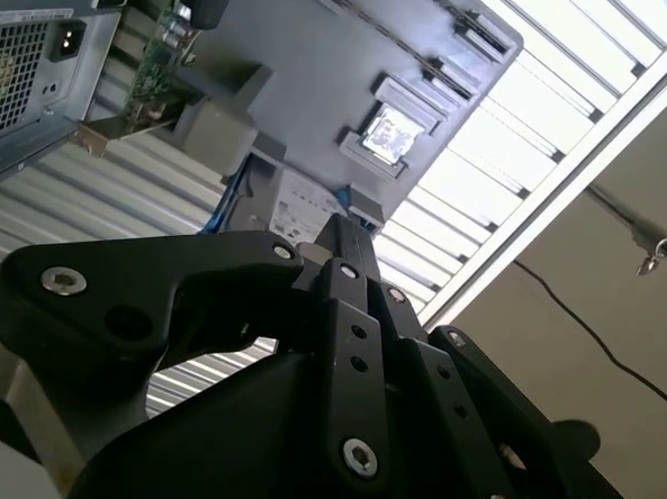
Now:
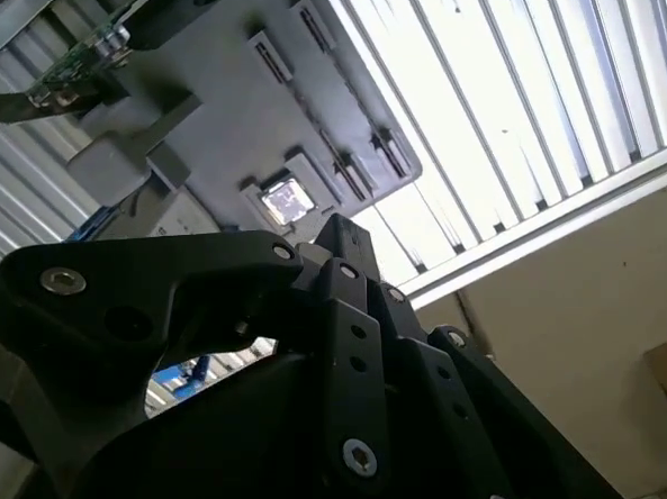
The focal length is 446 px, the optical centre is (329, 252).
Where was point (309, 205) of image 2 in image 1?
[414, 130]
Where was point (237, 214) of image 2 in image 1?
[343, 171]
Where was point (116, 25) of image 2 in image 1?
[175, 6]
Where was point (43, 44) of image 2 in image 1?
[120, 83]
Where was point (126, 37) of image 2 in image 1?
[188, 17]
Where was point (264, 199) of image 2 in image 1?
[366, 143]
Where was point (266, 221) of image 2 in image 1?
[375, 167]
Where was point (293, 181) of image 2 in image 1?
[389, 111]
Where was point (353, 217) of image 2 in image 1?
[463, 127]
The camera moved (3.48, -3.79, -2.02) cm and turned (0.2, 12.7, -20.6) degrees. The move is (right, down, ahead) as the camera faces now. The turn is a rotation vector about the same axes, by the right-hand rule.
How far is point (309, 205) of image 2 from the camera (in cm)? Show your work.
Same point in image 1: (414, 130)
Lens distortion: small
Without the rotation = (414, 130) rotated by (-0.2, -12.7, 20.6) degrees = (352, 154)
Disparity in y = 154 - 205 = -51 px
Pixels from centre = 154 - 252 = -98 px
Depth = (focal length × move down - pixels from centre × move ahead) / disparity = (446 × (-3.79) - (-98) × (-2.02)) / (-51) = (-1690.34 - 197.96) / (-51) = -1888.3 / (-51) = 37.0 cm
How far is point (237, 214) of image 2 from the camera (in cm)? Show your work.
Same point in image 1: (343, 171)
Lens distortion: small
Without the rotation = (343, 171) rotated by (-0.2, -12.7, 20.6) degrees = (273, 164)
Disparity in y = 164 - 214 = -50 px
Pixels from centre = 164 - 252 = -88 px
Depth = (focal length × move down - pixels from centre × move ahead) / disparity = (446 × (-3.79) - (-88) × (-2.02)) / (-50) = (-1690.34 - 177.76) / (-50) = -1868.1 / (-50) = 37.4 cm
